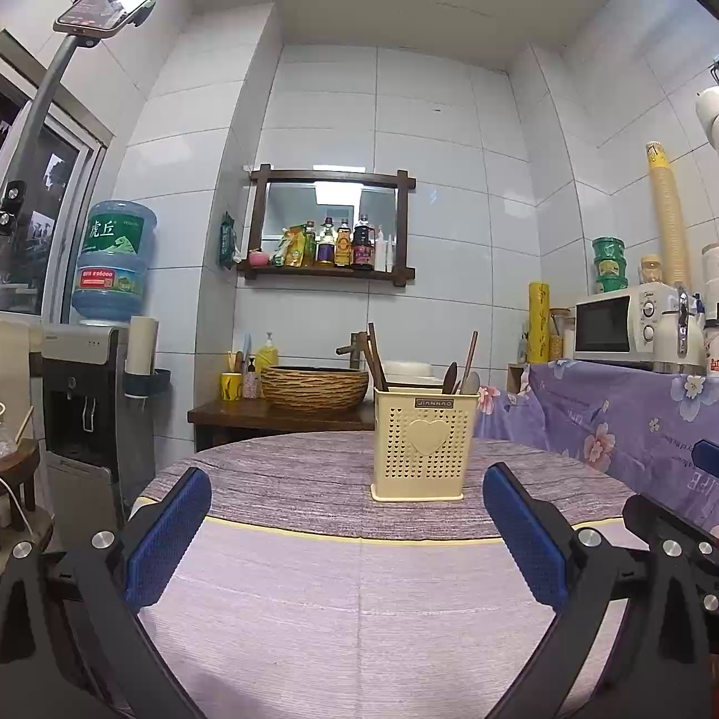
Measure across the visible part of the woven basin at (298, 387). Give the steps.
True size ≈ 13.5 cm
Edge pixels: (313, 410), (315, 367)
Apparent size = sqrt((315 - 313)^2 + (410 - 367)^2) = 43 px
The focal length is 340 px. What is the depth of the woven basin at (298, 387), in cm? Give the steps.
Distance from the camera = focal length * true size / apparent size = 340 * 13.5 / 43 = 106.7 cm
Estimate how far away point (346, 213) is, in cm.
144.5
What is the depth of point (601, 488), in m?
0.419
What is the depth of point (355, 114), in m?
1.407
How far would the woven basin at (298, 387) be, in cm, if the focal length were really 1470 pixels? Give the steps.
Distance from the camera = focal length * true size / apparent size = 1470 * 13.5 / 43 = 461.5 cm
